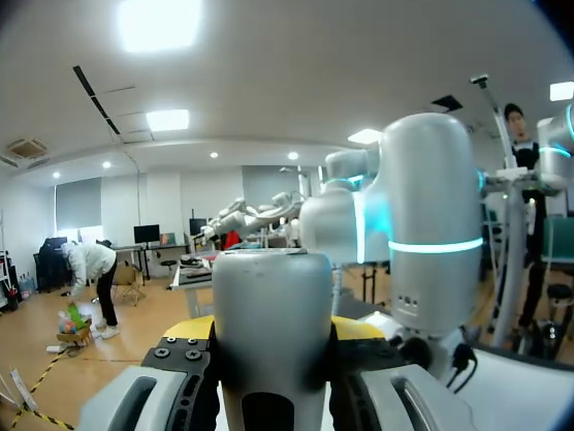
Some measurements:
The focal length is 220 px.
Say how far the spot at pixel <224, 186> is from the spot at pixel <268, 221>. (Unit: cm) 361.3
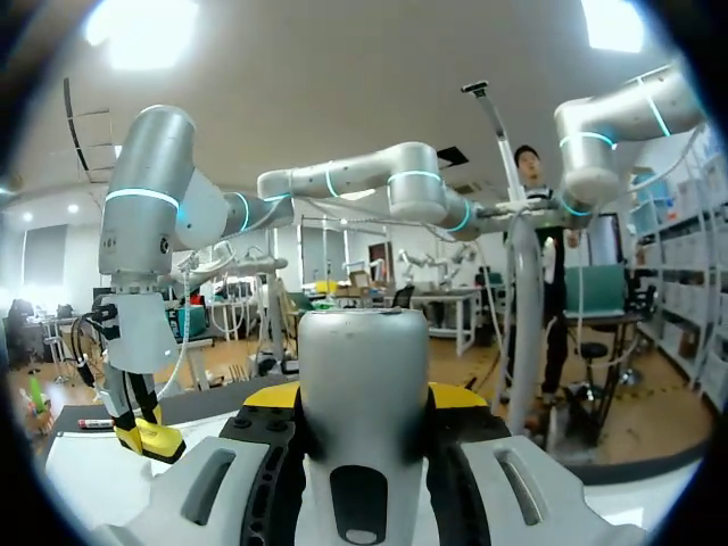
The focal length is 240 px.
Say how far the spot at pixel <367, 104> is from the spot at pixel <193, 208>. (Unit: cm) 224.1
